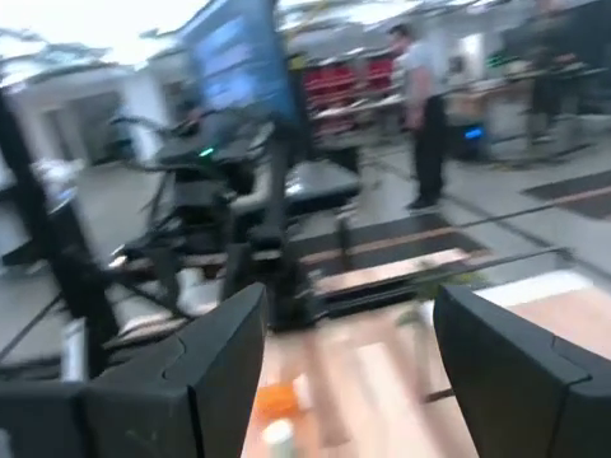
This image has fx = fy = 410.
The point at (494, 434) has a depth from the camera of 77 millimetres.
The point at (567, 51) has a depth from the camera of 4428 millimetres.
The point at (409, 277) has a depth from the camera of 852 millimetres.
